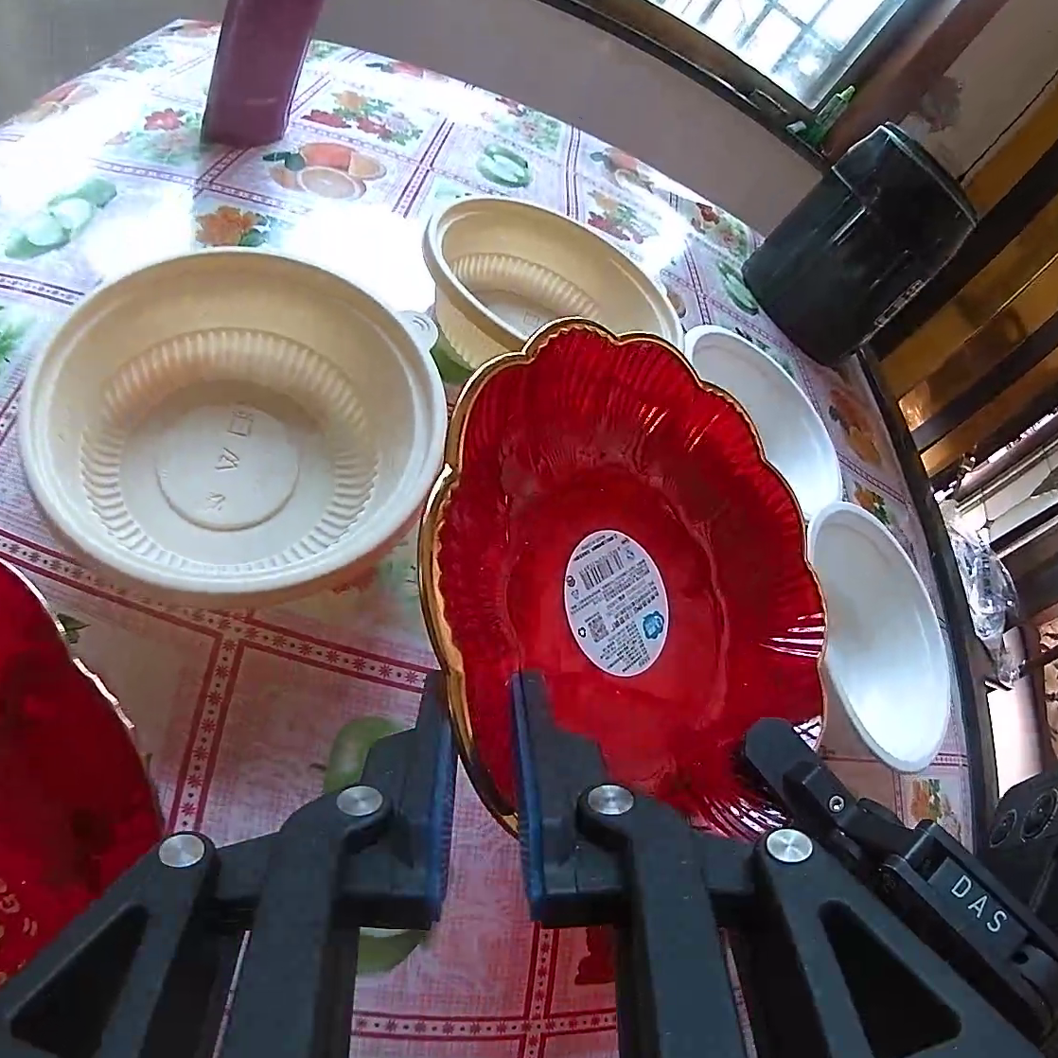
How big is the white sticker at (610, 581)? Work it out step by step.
Physical span ≈ 4.6 cm
Opposite edges: (599, 530), (633, 676)
Span in pixels = √((633 - 599)² + (676 - 530)²) = 150 px
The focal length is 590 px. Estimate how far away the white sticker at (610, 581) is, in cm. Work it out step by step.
Distance = focal length · physical span / span in pixels = 590 · 4.6 / 150 = 18.1 cm
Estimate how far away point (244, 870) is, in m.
0.068
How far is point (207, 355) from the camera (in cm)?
21.1
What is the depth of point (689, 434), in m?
0.192
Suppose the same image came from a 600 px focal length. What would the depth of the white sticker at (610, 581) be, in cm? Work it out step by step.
Distance = focal length · physical span / span in pixels = 600 · 4.6 / 150 = 18.4 cm
